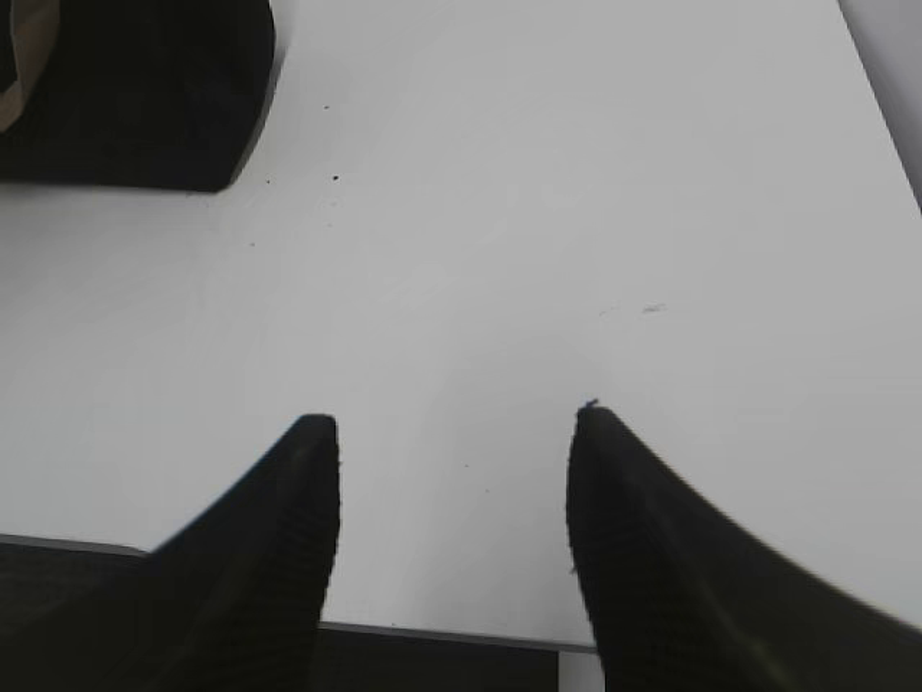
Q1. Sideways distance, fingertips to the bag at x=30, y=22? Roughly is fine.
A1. 0.20 m left

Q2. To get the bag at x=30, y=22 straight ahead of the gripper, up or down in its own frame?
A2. up

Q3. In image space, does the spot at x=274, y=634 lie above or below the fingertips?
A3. below

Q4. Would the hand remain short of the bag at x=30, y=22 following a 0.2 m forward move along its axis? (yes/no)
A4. yes

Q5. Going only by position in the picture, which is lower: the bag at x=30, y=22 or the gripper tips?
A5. the gripper tips

